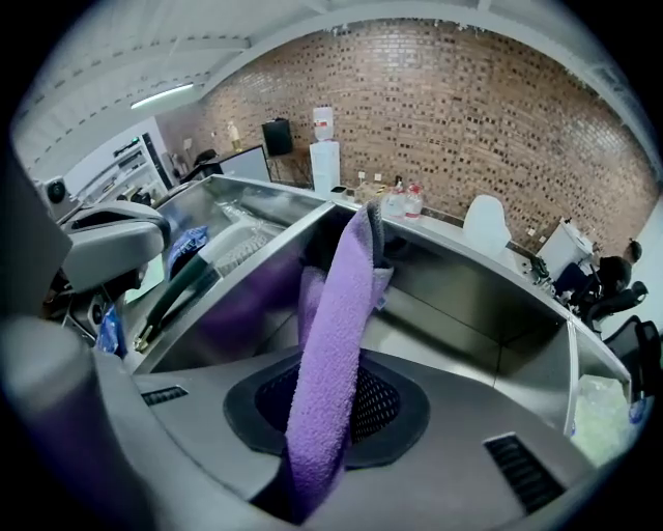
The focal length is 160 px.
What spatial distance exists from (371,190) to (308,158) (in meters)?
1.561

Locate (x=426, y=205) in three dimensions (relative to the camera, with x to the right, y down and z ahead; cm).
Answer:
(170.8, -107.6, 230.6)

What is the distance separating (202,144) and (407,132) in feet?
22.302

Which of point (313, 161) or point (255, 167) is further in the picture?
point (313, 161)

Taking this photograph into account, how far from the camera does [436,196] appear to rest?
2098mm

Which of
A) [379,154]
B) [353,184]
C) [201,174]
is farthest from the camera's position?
[353,184]

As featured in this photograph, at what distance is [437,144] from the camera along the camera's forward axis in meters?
1.565

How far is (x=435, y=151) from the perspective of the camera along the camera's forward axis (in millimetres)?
1650

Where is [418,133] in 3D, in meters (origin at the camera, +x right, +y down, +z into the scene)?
(1.282, -1.894, 1.598)

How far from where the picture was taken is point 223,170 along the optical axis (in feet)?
3.126

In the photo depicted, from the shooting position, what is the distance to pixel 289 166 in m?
3.108

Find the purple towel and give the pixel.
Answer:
(334, 343)

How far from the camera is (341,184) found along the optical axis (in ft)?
9.328

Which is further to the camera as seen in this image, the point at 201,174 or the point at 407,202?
the point at 407,202

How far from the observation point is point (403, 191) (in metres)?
1.789

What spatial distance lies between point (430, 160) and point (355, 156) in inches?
47.34

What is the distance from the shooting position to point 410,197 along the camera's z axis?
1.781 m

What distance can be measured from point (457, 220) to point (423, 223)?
0.642 metres
